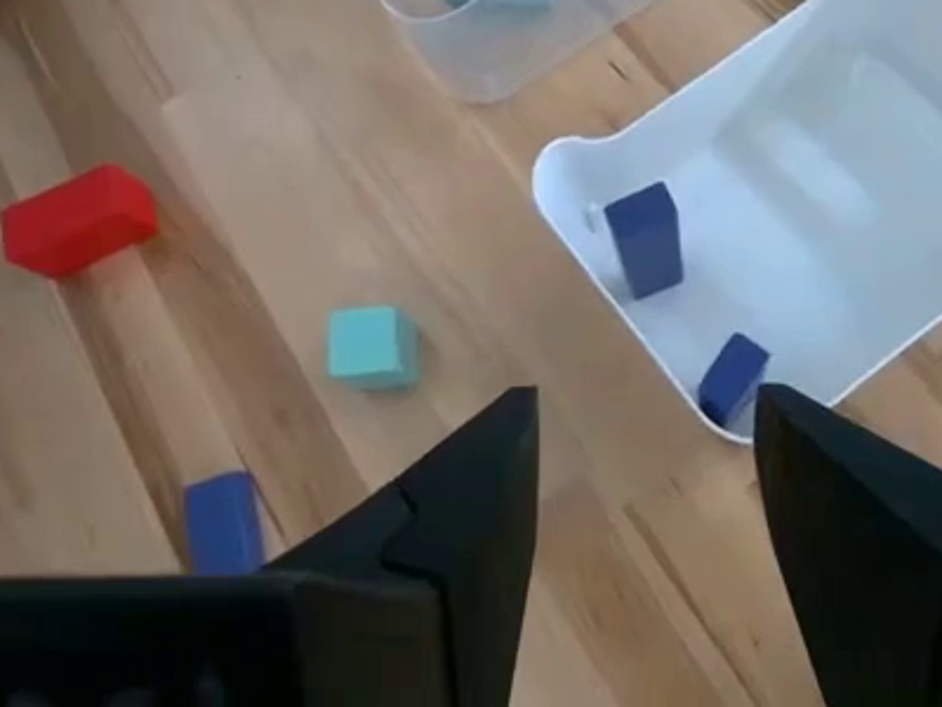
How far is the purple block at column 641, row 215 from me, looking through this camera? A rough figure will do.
28 centimetres
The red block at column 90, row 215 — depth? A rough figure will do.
37 centimetres
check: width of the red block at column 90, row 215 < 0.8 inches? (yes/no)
No
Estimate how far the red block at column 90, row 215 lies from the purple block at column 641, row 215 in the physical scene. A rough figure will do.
27 centimetres
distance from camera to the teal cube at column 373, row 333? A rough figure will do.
33 centimetres
